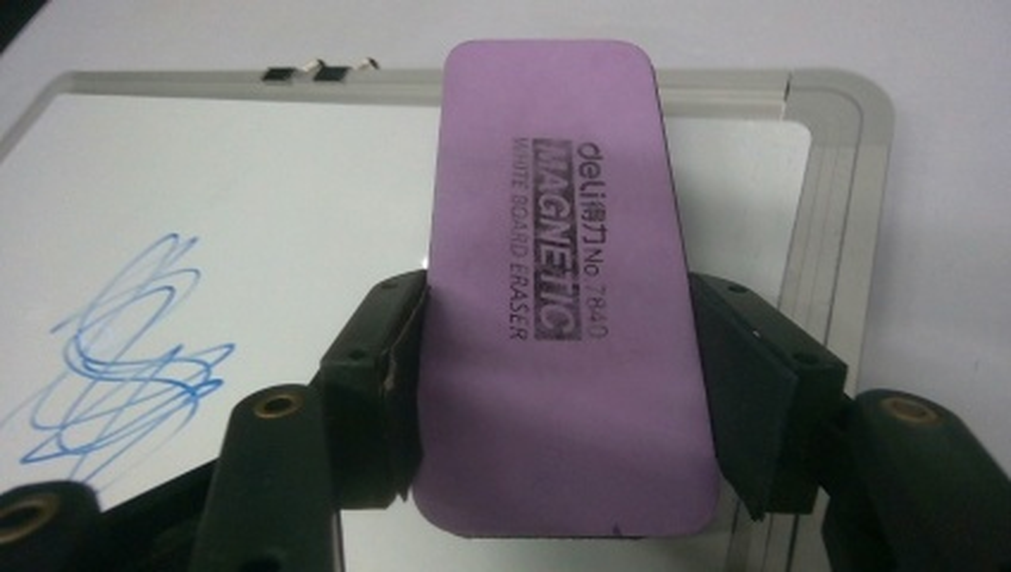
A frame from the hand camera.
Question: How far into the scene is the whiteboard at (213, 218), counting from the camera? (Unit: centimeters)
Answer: 21.2 cm

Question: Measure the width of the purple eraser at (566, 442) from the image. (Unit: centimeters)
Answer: 4.4 cm

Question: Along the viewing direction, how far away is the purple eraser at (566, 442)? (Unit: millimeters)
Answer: 80 mm

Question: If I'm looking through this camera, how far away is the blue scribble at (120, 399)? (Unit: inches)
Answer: 7.3 in

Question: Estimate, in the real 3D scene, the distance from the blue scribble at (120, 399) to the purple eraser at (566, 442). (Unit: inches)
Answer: 7.1 in

